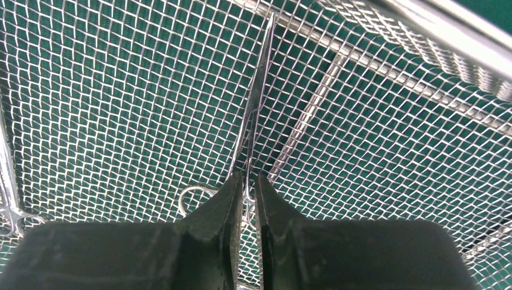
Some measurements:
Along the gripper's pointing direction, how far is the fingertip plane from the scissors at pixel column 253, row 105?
0.7 in

